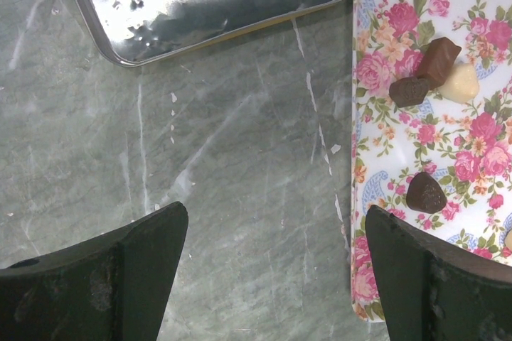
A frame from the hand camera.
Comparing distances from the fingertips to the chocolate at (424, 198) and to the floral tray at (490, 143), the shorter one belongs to the chocolate.
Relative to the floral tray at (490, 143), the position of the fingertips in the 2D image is lower.
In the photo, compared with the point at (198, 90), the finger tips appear lower.
